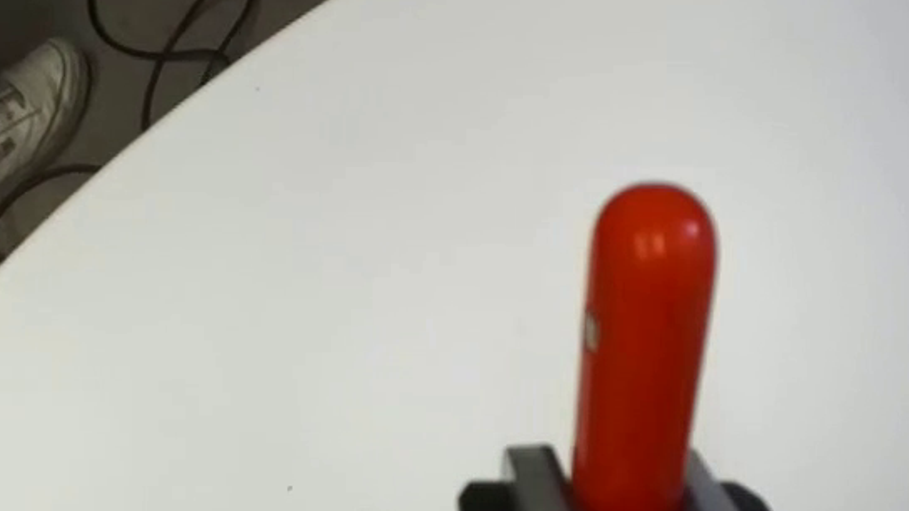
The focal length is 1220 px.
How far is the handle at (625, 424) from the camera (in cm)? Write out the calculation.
Real span ≈ 1.3 cm
Edge pixels: (577, 420), (690, 431)
Apparent span = √((690 - 577)² + (431 - 420)²) = 114 px
Depth = focal length · real span / apparent span = 1220 · 1.3 / 114 = 13.9 cm
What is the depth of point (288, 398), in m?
0.344
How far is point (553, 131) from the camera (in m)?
0.335
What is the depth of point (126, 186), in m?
0.374
